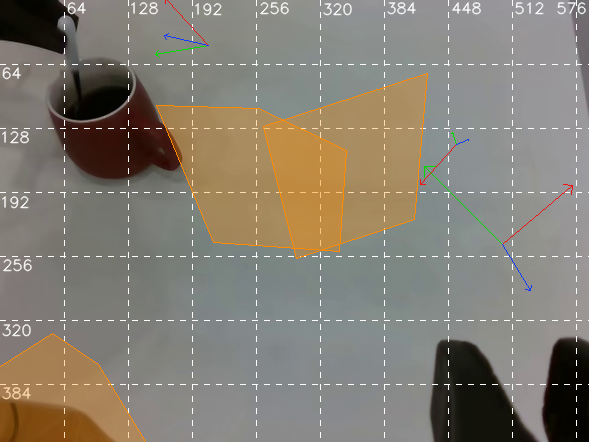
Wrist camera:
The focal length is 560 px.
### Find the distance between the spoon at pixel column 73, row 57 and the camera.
50.6 cm.

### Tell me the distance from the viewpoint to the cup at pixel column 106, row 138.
51.6 cm.

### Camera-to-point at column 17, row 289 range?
52.1 cm.

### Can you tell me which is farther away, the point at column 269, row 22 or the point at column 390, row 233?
The point at column 269, row 22.

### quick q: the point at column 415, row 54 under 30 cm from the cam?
No.

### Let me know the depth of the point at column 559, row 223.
56.2 cm.

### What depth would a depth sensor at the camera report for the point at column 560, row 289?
52.8 cm.

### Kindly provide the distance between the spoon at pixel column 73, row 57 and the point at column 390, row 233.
33.7 cm.

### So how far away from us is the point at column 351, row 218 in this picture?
56.0 cm.

